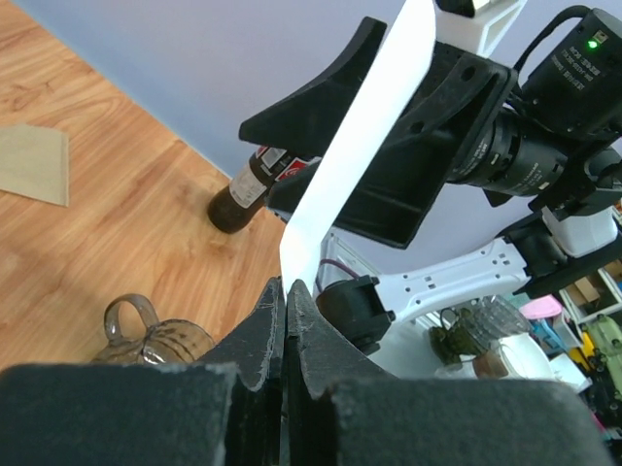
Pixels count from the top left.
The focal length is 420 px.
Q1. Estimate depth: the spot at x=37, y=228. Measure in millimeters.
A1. About 416 mm.

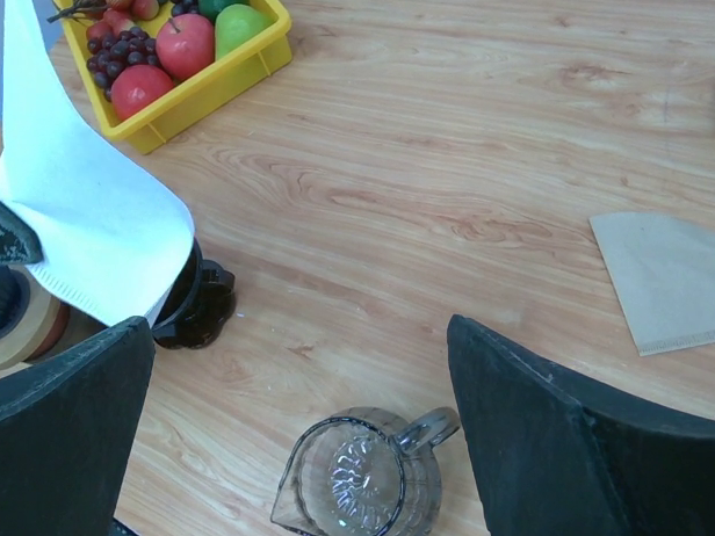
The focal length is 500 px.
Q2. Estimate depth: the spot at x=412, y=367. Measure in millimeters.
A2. About 424 mm.

